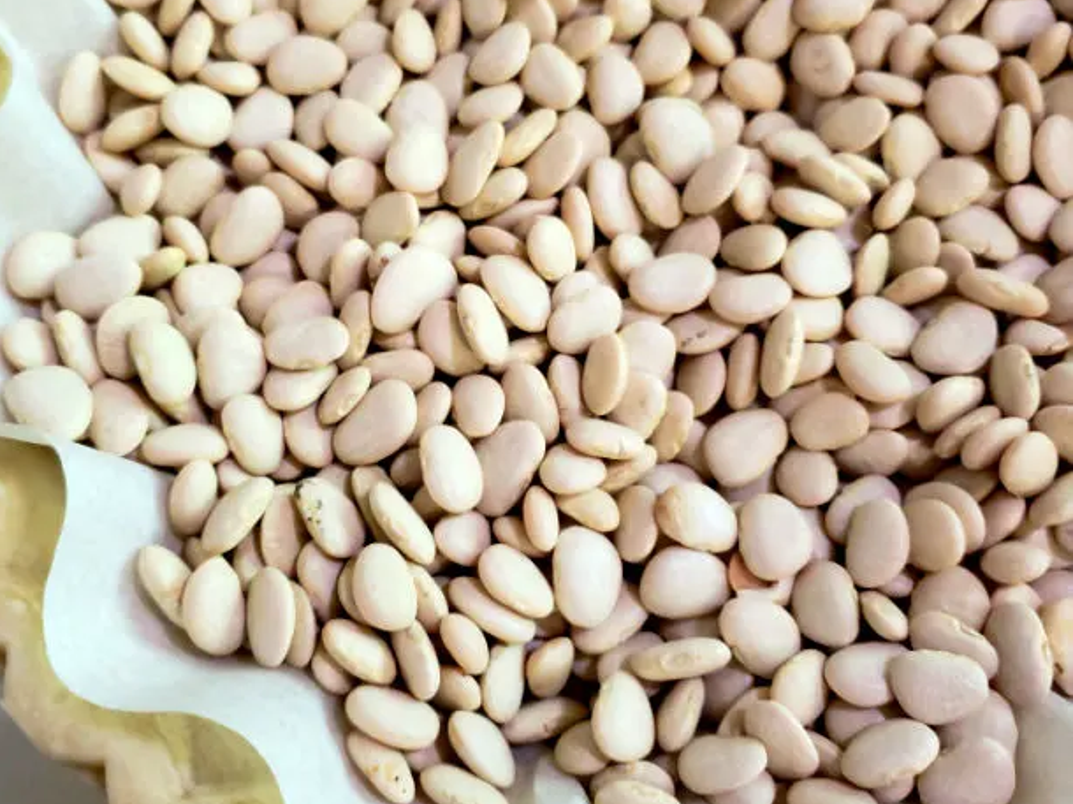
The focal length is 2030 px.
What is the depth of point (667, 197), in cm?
34.7
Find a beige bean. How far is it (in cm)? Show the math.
Position in the image: (889, 753)
Endpoints: (843, 769), (936, 738)
Size in the image = sqrt((936 - 843)^2 + (769 - 738)^2) = 98 px
Physical size: about 1.5 cm
Distance from the camera = focal length * physical size / size in the image = 2030 * 1.5 / 98 = 31.1 cm
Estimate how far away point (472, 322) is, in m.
0.326
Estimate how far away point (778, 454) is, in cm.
33.3
